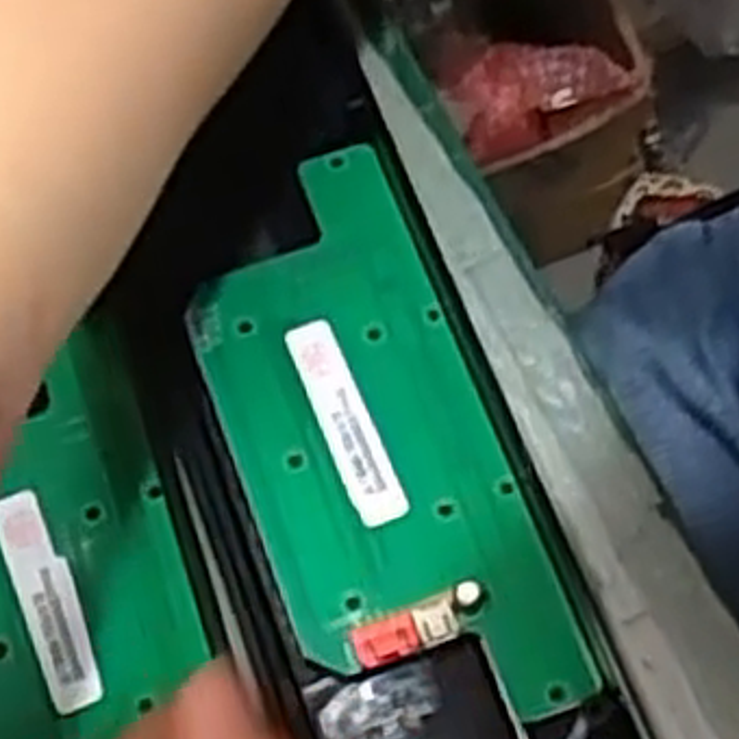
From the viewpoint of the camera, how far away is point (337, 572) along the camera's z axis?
0.30m

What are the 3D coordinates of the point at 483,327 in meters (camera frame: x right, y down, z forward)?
(0.027, -0.010, 0.343)

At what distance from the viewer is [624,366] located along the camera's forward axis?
50.3cm

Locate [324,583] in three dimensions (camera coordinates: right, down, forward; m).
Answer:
(-0.009, 0.044, 0.302)

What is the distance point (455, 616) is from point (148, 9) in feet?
0.43

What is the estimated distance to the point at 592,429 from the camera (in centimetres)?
32.7

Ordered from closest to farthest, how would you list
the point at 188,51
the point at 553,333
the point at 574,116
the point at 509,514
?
1. the point at 188,51
2. the point at 509,514
3. the point at 553,333
4. the point at 574,116

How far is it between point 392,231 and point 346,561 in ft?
0.26

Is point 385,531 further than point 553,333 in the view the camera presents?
No

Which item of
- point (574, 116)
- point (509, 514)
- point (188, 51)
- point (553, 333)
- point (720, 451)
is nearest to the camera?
point (188, 51)

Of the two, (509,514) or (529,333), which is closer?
(509,514)

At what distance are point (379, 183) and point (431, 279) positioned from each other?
2.7cm

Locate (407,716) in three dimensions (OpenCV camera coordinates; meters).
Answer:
(0.008, 0.072, 0.299)

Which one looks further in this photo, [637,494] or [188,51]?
[637,494]

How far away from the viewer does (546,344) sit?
1.109ft

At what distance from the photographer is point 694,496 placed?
47.3cm

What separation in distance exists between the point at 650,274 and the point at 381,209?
0.23 meters

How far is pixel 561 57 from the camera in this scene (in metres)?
1.00

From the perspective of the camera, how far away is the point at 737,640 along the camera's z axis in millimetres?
309

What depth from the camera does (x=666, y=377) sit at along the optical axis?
1.631ft

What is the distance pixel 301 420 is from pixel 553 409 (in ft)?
0.19

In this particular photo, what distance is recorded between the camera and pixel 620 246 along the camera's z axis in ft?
2.22

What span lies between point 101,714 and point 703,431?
25.4 centimetres
